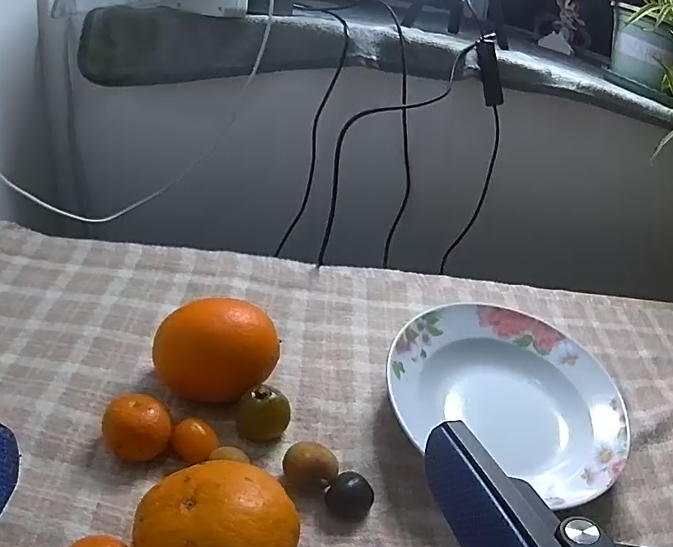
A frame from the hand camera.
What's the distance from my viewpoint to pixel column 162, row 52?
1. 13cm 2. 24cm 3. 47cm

3

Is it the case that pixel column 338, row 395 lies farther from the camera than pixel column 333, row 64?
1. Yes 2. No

2

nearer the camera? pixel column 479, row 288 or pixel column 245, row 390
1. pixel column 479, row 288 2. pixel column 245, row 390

2

